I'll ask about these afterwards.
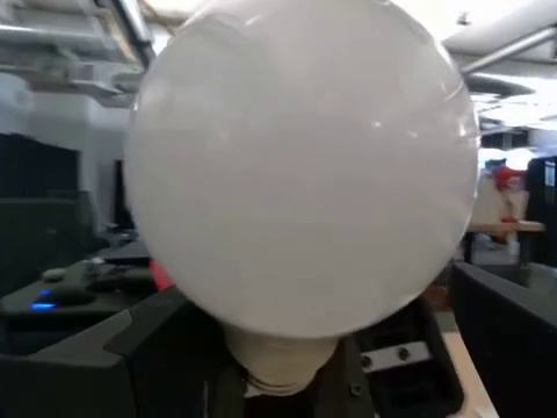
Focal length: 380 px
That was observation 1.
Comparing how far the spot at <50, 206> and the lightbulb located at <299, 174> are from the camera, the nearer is the lightbulb located at <299, 174>.
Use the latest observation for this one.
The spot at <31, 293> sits 38.3in from the camera.
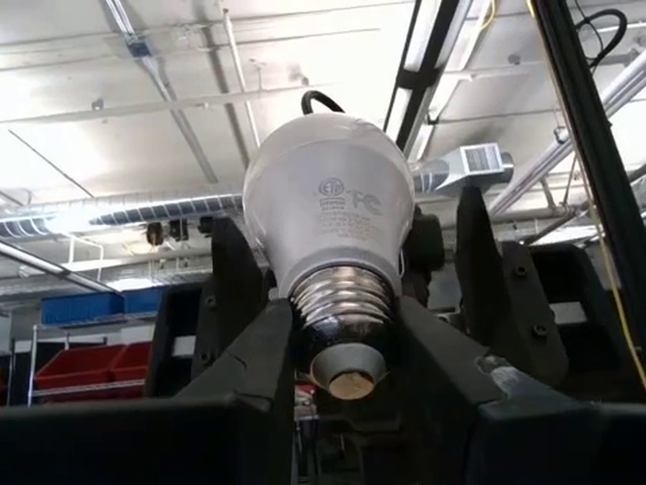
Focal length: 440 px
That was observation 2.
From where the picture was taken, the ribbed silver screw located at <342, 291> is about 3.9in away.
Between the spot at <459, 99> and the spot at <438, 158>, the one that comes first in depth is the spot at <459, 99>.
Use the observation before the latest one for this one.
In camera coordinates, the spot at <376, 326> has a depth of 8.2in.
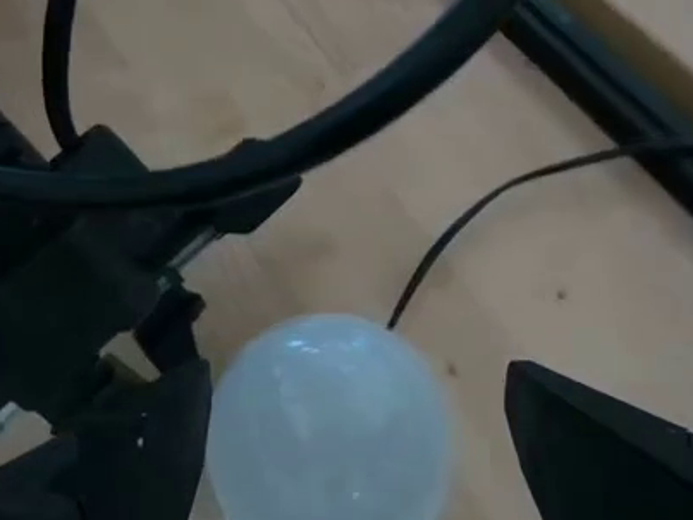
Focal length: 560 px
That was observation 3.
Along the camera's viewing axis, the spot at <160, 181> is 3.2in out.
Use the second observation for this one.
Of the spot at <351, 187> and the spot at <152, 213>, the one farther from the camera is the spot at <152, 213>.
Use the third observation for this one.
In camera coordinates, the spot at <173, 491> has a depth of 3.2in.
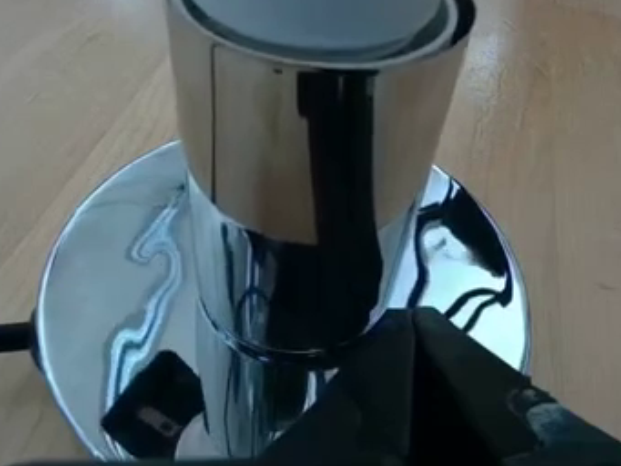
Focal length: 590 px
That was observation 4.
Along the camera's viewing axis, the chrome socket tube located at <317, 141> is 3.0in out.
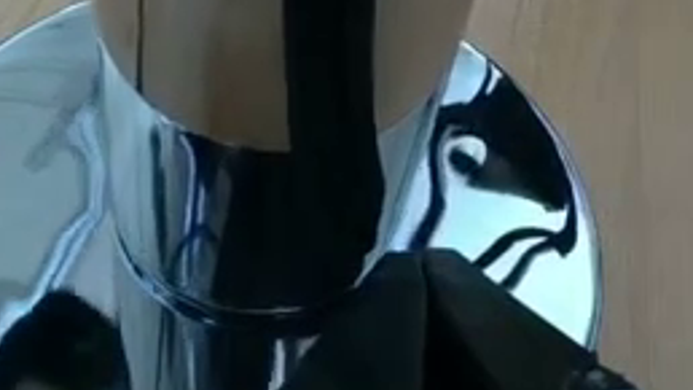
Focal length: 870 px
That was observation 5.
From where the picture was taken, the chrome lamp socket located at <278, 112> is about 3.4in away.
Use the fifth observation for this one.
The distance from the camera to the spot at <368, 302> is 3.5in.
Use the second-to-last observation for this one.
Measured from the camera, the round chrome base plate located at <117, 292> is 5.1in away.
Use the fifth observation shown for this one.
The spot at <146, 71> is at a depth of 3.5in.
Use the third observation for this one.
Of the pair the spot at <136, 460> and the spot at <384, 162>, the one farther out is the spot at <384, 162>.
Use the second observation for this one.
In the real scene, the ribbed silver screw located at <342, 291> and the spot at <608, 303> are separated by 5.1in, point to point.
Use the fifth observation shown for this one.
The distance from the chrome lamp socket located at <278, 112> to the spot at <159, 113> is 0.5in.
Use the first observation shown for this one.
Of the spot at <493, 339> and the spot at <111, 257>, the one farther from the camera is the spot at <111, 257>.
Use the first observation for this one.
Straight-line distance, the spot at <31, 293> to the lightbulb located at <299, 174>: 44.2in.
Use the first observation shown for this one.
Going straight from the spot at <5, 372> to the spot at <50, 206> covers 92.7in.
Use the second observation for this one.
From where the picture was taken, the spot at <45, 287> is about 180.7in away.
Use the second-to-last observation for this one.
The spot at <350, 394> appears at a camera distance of 2.8in.
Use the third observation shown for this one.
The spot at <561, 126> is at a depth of 12.9in.
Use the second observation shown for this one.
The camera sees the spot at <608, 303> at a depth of 6.7in.
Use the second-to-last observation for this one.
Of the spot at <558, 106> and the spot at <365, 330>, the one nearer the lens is the spot at <365, 330>.
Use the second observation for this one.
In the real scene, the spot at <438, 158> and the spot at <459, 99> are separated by 26.8in, point to point.
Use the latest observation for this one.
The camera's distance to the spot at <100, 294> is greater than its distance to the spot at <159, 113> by 1.1in.
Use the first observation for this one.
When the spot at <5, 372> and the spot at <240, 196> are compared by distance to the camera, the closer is the spot at <5, 372>.
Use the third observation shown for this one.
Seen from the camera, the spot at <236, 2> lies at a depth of 14.4in.
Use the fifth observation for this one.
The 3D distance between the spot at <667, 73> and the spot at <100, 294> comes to 5.5in.
